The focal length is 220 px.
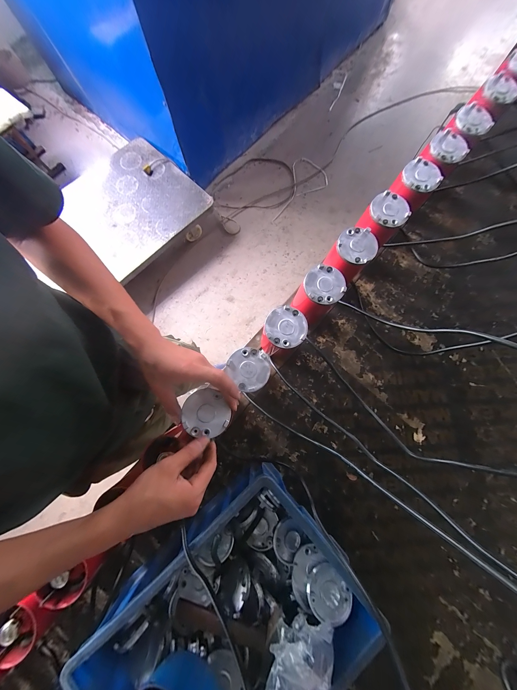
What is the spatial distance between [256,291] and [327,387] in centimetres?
105.1

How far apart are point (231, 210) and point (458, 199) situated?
1309mm

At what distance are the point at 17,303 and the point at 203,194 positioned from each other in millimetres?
1453

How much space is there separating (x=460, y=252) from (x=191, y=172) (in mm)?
1704

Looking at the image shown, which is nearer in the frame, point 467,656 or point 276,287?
point 467,656

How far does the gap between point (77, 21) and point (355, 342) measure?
210.8 cm

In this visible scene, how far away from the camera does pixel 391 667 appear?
1.492ft

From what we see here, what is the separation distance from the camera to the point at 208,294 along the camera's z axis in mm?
1473

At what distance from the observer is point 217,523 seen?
1.187 feet

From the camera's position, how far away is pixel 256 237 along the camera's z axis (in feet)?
5.024

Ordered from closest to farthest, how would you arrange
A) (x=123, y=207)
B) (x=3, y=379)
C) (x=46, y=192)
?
(x=3, y=379)
(x=46, y=192)
(x=123, y=207)

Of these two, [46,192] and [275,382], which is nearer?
[46,192]

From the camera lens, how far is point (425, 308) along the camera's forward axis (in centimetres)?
59.0

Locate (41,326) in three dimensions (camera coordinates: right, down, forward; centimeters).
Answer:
(-22.6, -1.9, 23.4)

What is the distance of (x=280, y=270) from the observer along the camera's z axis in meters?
1.517

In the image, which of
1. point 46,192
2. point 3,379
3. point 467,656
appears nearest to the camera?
point 3,379

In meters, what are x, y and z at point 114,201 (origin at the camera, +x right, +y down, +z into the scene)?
(-0.895, -0.893, 1.397)

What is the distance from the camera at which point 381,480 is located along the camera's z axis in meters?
0.515

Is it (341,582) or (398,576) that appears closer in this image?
(341,582)

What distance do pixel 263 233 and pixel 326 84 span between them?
1.342m

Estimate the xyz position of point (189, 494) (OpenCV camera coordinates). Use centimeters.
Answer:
(-8.4, 18.2, 27.3)

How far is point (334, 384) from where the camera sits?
0.550 meters

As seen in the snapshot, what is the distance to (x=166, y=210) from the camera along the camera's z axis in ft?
4.480
